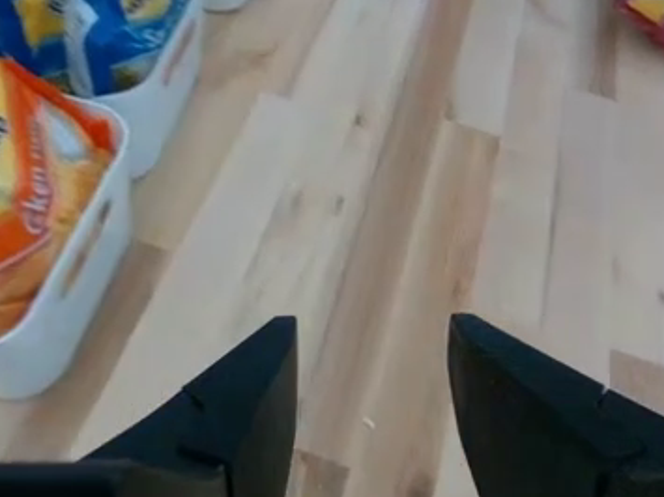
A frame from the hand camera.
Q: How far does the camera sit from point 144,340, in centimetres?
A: 32.7
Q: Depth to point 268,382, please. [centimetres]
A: 7.8
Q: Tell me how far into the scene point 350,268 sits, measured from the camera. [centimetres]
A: 37.2
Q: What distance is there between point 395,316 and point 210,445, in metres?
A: 0.302
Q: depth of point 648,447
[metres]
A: 0.062
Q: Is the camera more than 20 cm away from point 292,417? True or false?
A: False.
